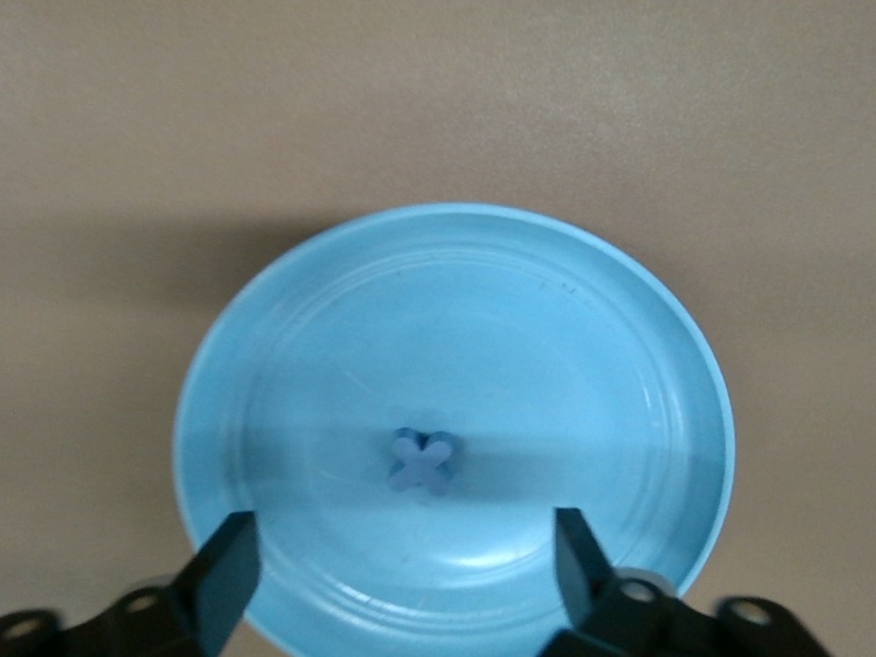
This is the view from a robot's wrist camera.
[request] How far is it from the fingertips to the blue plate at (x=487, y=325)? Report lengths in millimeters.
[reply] The fingertips are 73 millimeters from the blue plate at (x=487, y=325).
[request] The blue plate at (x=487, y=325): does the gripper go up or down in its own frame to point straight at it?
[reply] For pointing at the blue plate at (x=487, y=325), the required vertical shift in the gripper's frame is up.
